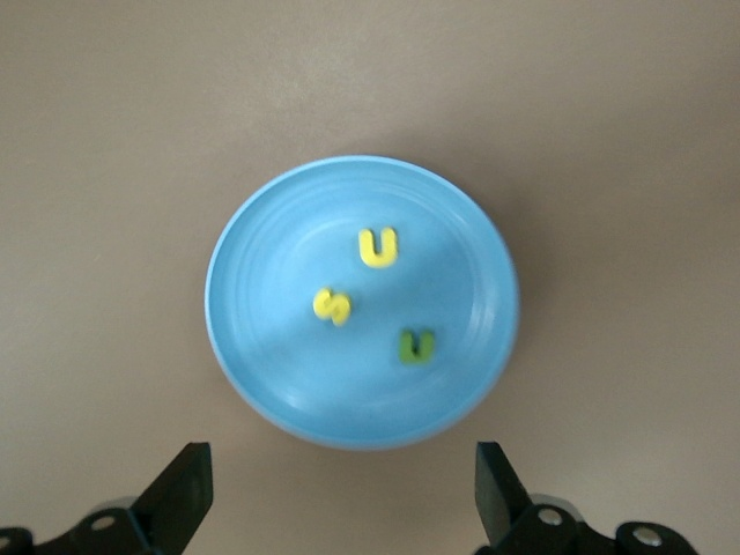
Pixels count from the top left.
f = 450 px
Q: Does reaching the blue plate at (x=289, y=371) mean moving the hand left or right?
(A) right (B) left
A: B
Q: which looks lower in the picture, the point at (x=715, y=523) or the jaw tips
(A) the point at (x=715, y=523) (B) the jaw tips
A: A
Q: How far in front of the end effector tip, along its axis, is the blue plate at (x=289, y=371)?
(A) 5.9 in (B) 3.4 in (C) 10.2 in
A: A
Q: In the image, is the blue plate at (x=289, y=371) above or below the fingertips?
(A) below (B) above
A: B
